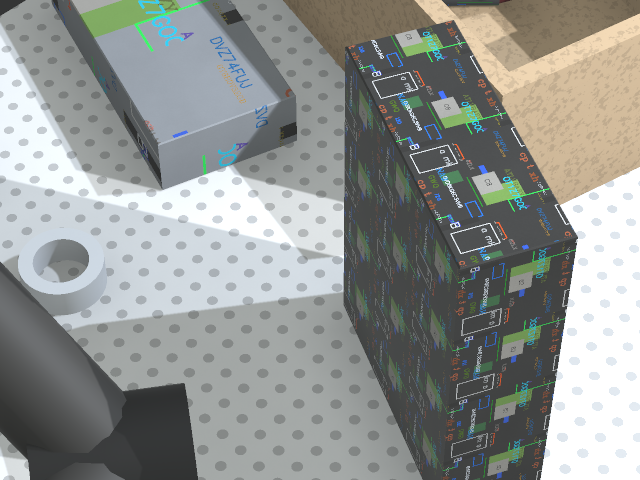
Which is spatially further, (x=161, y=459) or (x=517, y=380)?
(x=517, y=380)

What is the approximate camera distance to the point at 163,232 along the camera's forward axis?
1.105m

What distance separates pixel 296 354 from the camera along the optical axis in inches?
41.25

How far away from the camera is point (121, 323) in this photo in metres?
1.062

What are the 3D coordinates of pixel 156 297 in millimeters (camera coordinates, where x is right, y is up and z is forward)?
(-93, -33, 1074)

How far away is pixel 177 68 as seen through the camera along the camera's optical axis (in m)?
1.136

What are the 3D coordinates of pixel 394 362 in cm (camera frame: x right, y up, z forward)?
(3.9, -6.4, 98.6)

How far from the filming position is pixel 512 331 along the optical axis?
2.866 ft

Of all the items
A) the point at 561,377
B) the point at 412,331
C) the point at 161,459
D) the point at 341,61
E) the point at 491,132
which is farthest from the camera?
the point at 341,61

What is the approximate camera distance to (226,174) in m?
1.135

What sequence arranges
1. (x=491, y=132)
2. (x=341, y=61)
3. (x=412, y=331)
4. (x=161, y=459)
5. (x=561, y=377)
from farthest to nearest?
1. (x=341, y=61)
2. (x=561, y=377)
3. (x=412, y=331)
4. (x=491, y=132)
5. (x=161, y=459)

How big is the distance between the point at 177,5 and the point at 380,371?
0.290 meters

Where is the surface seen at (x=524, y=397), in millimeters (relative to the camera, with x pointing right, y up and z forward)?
(100, -77, 920)

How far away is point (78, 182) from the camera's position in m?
1.131

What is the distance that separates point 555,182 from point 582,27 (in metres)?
0.156

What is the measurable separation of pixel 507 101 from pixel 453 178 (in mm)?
170

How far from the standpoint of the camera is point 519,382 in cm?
90.8

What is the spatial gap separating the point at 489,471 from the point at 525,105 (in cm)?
20.4

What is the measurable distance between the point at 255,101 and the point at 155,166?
0.071 meters

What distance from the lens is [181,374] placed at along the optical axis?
103.9 centimetres

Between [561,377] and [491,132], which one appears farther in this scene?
[561,377]

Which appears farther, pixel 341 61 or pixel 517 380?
pixel 341 61

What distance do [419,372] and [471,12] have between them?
1.167 ft
